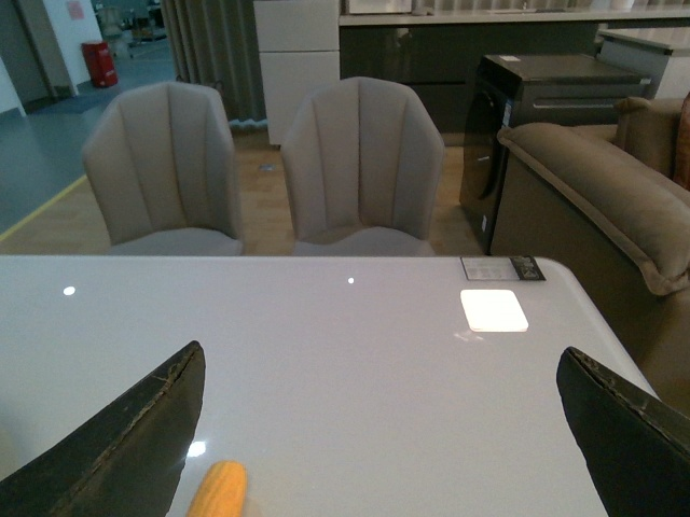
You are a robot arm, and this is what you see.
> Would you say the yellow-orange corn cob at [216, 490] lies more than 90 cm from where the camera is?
Nope.
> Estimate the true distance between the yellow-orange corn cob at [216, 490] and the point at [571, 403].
Roughly 37.4 cm.
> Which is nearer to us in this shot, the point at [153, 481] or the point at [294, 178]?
The point at [153, 481].
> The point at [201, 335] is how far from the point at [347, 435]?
Roughly 28.4 cm.
